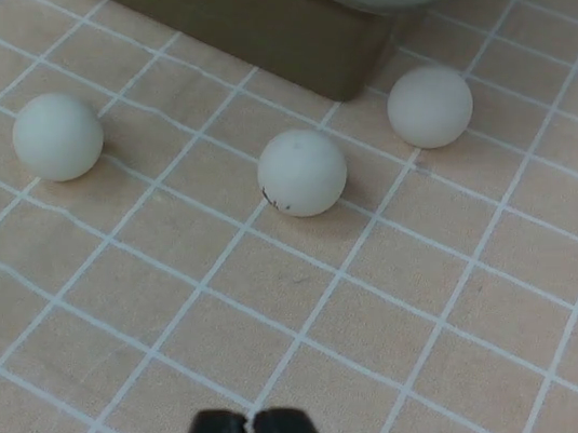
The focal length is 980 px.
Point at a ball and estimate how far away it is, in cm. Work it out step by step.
Pixel: (55, 133)
Edge pixels: (26, 105), (90, 169)
Apparent span = √((90 - 26)² + (169 - 105)²) = 91 px
True span ≈ 4.0 cm
Distance from the camera = focal length × true span / apparent span = 980 × 4.0 / 91 = 43.1 cm
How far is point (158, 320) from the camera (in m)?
0.41
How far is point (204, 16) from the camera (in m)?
0.50
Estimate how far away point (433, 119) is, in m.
0.46
